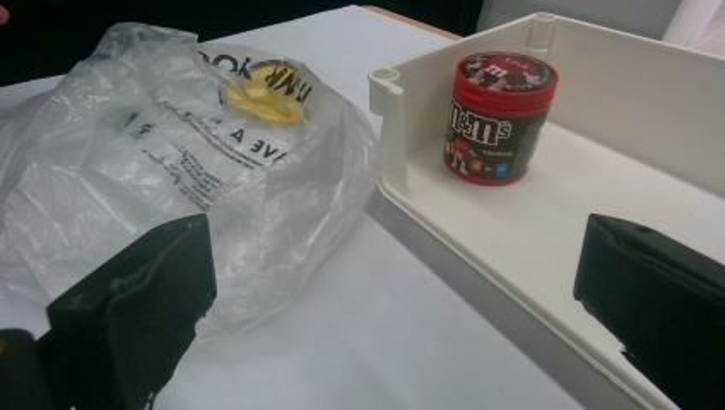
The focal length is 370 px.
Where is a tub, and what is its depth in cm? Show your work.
Location: (498, 118)
Endpoints: (480, 182), (512, 53)
Size in the image = √((512 - 480)² + (182 - 53)²) = 133 px
Real size ≈ 9.0 cm
Distance = focal length · real size / size in the image = 370 · 9.0 / 133 = 25.0 cm
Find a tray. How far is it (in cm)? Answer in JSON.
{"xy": [648, 94], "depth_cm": 26.9}
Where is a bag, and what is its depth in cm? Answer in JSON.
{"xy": [170, 161], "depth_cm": 28.5}
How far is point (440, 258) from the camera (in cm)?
22.4
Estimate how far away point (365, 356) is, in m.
0.18
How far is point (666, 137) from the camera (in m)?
0.27
